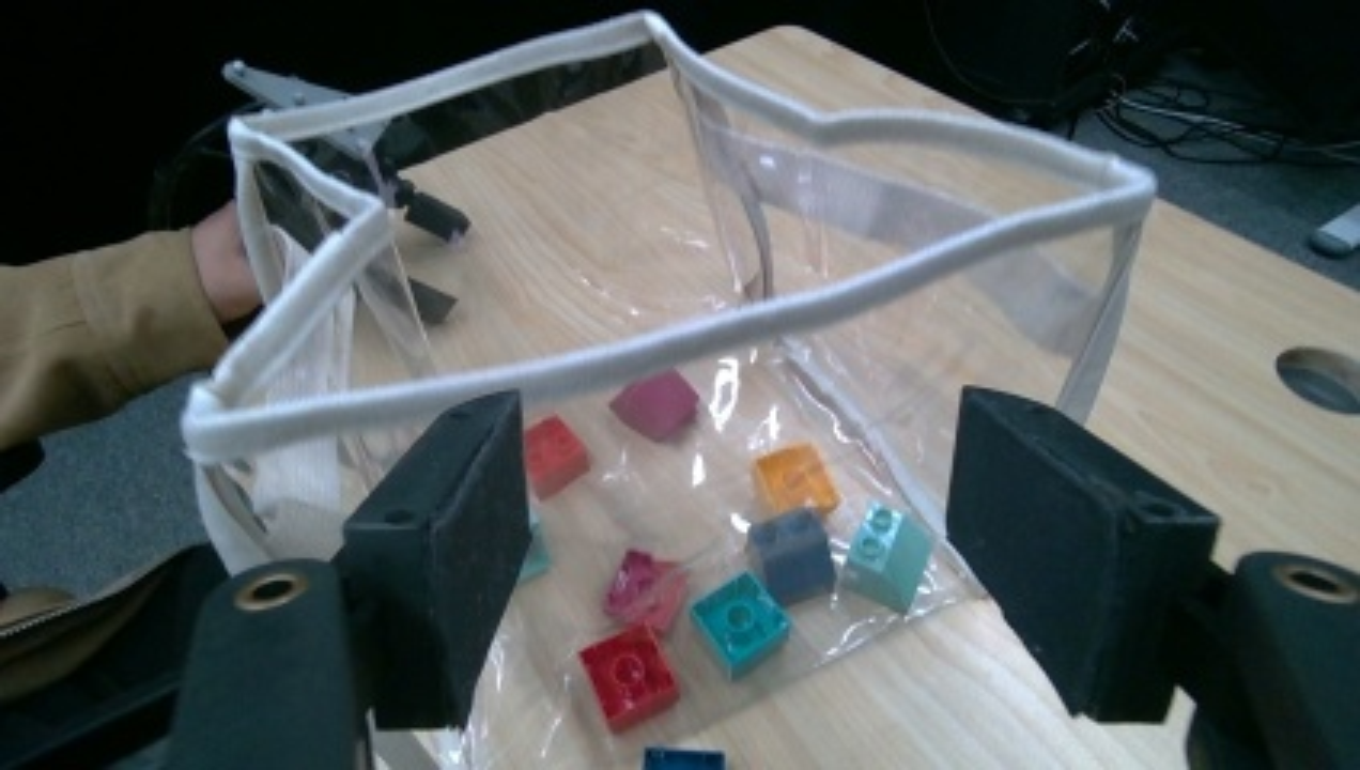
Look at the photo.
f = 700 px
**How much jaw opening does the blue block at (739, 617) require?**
0.033 metres

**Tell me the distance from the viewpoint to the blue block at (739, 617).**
0.298 metres

